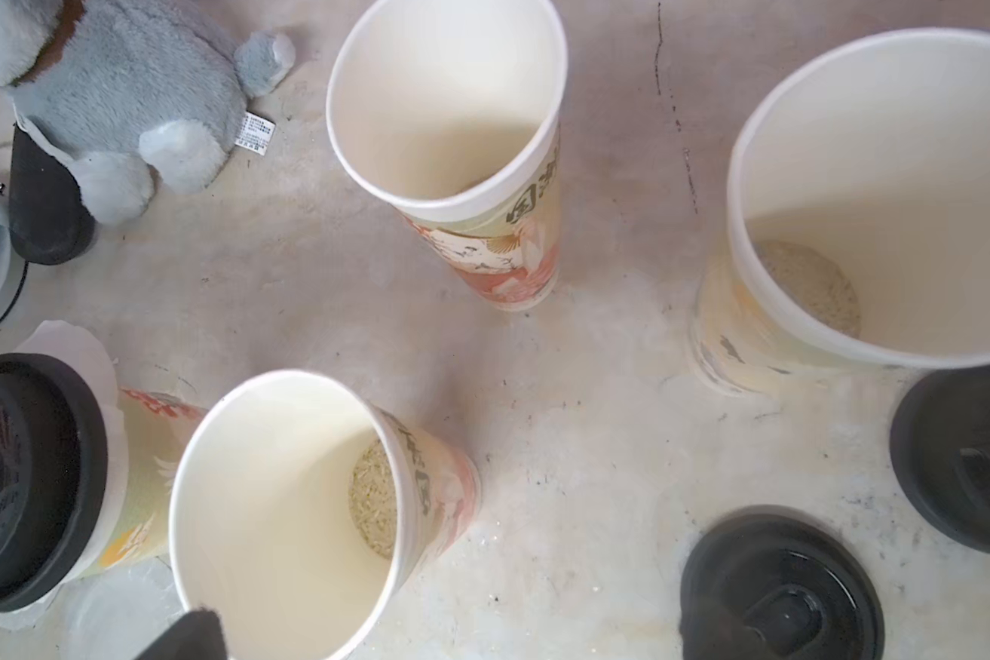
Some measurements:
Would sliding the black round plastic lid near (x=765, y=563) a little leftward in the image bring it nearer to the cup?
Yes.

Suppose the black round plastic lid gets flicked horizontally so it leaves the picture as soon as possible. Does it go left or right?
Right.

